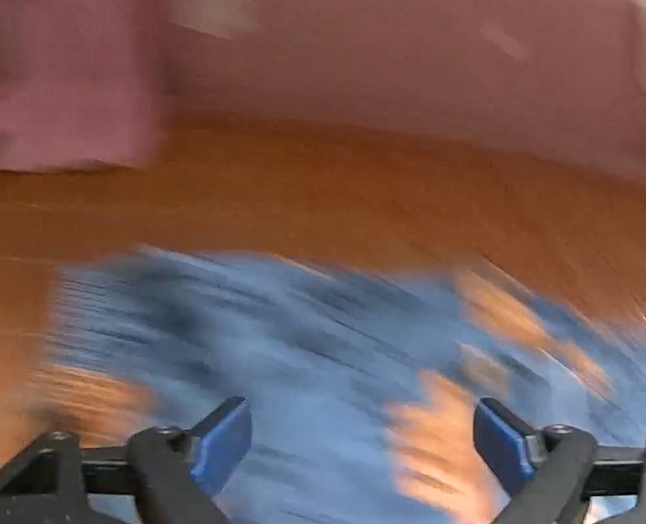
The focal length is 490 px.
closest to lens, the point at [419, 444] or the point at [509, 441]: point at [509, 441]
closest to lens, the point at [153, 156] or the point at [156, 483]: point at [156, 483]
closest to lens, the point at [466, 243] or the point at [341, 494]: point at [341, 494]
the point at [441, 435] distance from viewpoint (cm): 21.9
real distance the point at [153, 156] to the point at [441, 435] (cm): 32.9
